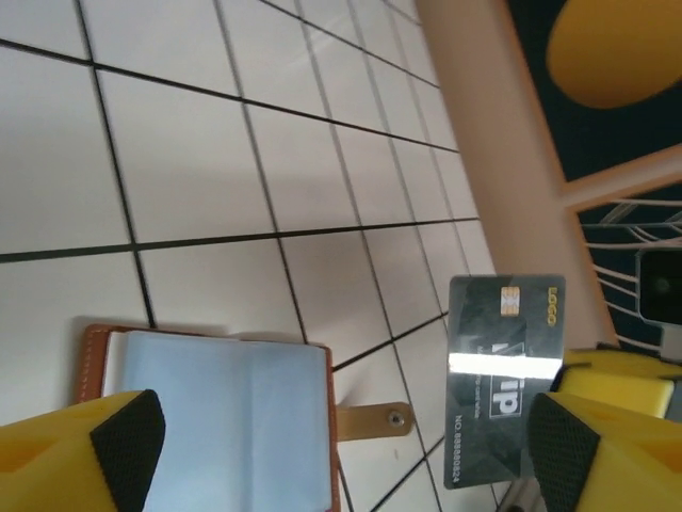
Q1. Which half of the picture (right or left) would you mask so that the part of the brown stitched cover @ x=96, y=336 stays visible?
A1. right

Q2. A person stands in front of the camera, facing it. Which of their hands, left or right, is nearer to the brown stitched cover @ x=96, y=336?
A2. right

